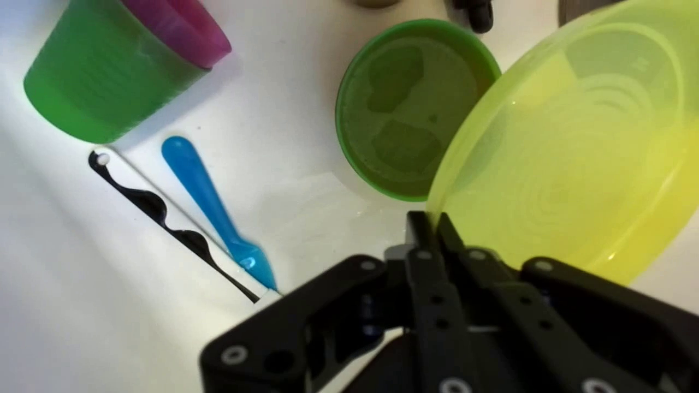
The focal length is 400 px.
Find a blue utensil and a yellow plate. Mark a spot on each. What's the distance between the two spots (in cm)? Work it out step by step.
Blue utensil: at (181, 156), depth ≈ 29.2 cm
Yellow plate: at (566, 183), depth ≈ 20.0 cm
Offset in the image plane ≈ 23.2 cm
Depth offset = 29.2 - 20.0 = 9.2 cm
Straight-line distance = sqrt(offset in the image plane^2 + depth offset^2) = sqrt(23.2^2 + 9.2^2) = 25.0 cm
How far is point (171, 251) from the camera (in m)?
0.311
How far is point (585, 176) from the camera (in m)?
0.201
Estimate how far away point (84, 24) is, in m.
0.207
